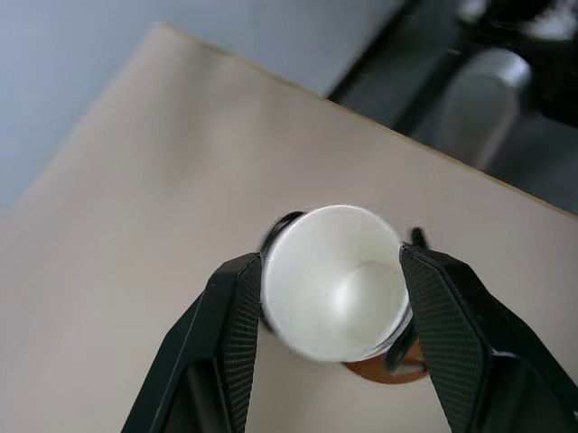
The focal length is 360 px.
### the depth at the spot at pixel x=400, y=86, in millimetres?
Estimated at 899 mm.

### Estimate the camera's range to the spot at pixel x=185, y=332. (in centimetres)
The spot at pixel x=185, y=332 sits about 6.7 cm away.

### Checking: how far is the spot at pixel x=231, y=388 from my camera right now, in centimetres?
That's 6.6 cm.

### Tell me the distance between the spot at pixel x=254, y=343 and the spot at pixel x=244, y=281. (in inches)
I'd say 0.6 in.

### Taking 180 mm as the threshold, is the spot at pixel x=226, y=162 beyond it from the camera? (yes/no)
yes

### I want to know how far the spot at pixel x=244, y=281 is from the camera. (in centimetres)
Looks like 8.0 cm.

